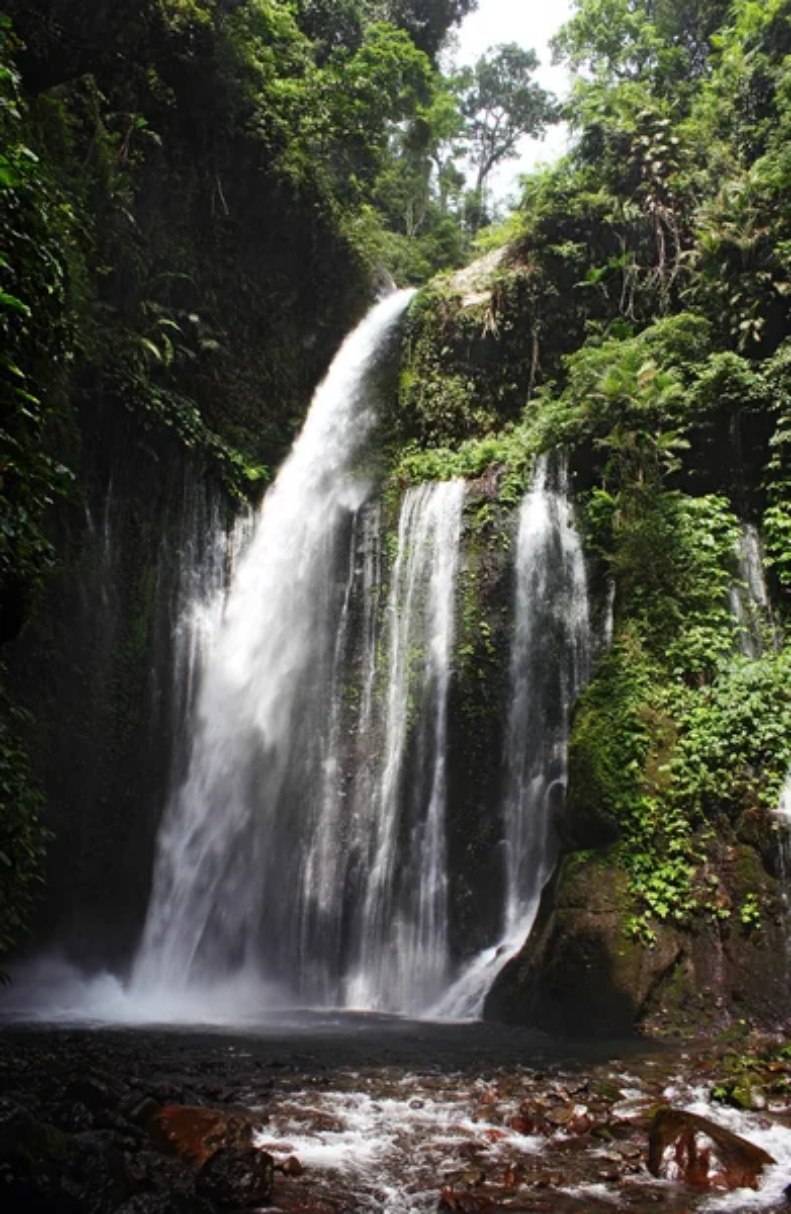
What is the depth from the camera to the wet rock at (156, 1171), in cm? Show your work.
Edge pixels: (127, 1172), (193, 1174)
Physical span parallel to the image plane: about 31.7 cm
Apparent span = sqrt((193 - 127)^2 + (1174 - 1172)^2) = 66 px
Focal length: about 820 px
Distance from the camera = focal length * physical span / apparent span = 820 * 31.7 / 66 = 393.8 cm
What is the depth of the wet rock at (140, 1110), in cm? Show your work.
Edge pixels: (153, 1096), (131, 1125)
Physical span parallel to the image plane: about 21.4 cm
Apparent span = sqrt((153 - 131)^2 + (1125 - 1096)^2) = 36 px
Distance from the camera = focal length * physical span / apparent span = 820 * 21.4 / 36 = 487.4 cm
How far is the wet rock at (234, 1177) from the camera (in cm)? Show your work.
Edge pixels: (196, 1178), (273, 1177)
Physical span parallel to the image plane: about 37.5 cm
Apparent span = sqrt((273 - 196)^2 + (1178 - 1177)^2) = 77 px
Distance from the camera = focal length * physical span / apparent span = 820 * 37.5 / 77 = 399.4 cm
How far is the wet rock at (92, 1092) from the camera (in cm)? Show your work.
Edge pixels: (70, 1081), (117, 1108)
Physical span parallel to the image plane: about 33.3 cm
Apparent span = sqrt((117 - 70)^2 + (1108 - 1081)^2) = 54 px
Distance from the camera = focal length * physical span / apparent span = 820 * 33.3 / 54 = 505.7 cm
